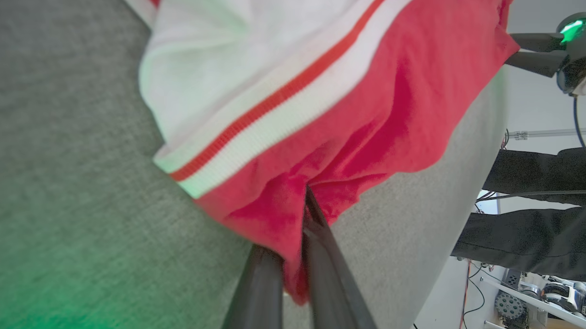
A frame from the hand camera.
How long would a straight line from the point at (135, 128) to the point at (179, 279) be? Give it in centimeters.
5 centimeters.

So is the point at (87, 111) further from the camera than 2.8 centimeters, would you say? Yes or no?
Yes.

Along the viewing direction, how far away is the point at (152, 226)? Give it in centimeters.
7 centimeters.

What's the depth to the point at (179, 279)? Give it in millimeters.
78 millimeters.

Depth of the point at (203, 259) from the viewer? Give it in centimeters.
8 centimeters.

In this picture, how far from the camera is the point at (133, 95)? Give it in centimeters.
6 centimeters.

